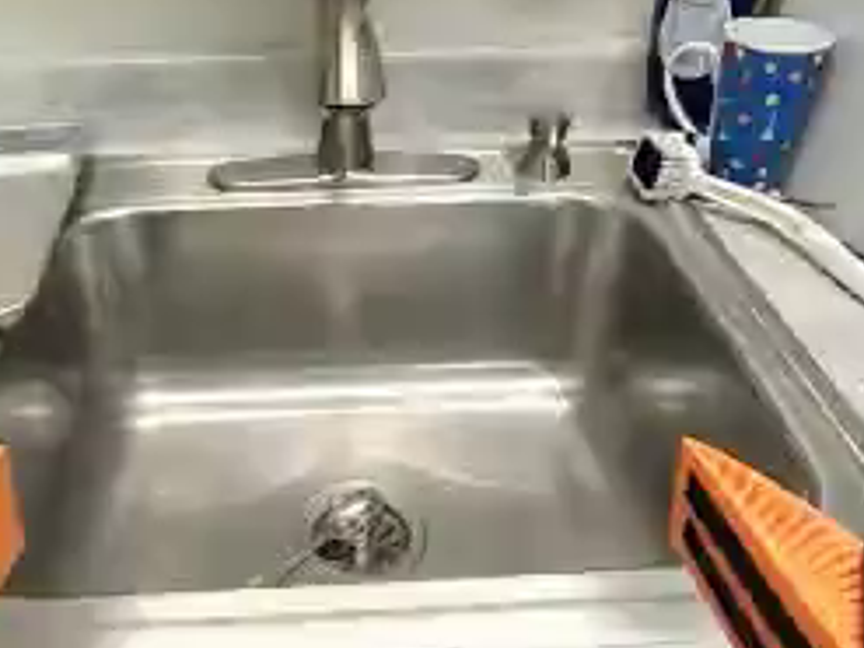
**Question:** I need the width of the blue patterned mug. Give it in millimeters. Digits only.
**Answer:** 78

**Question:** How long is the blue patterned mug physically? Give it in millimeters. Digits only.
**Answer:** 141

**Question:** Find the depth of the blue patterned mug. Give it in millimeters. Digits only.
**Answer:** 685

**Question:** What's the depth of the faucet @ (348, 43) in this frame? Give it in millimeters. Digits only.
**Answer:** 553

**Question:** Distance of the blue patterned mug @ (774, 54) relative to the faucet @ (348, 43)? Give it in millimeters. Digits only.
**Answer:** 377

